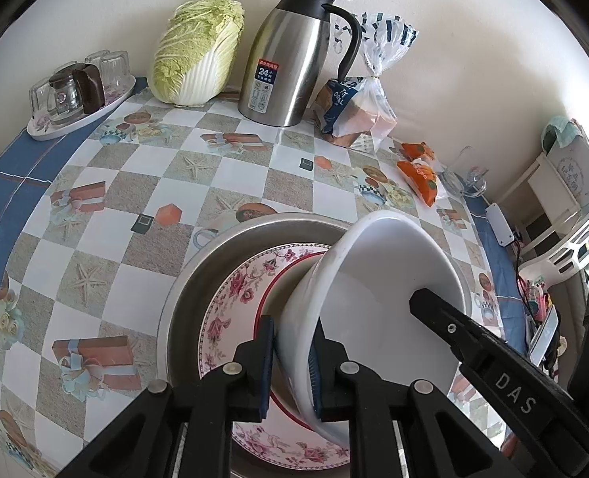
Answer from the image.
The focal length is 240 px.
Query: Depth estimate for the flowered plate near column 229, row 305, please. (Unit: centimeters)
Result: 16.7 centimeters
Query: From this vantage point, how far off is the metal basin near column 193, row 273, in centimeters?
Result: 15.7 centimeters
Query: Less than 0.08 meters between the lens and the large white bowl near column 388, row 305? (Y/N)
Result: N
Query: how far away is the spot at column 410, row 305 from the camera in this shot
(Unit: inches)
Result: 5.4 inches
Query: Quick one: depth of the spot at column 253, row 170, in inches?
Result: 12.5 inches
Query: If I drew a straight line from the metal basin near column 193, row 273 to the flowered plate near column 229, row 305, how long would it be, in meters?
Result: 0.035 meters
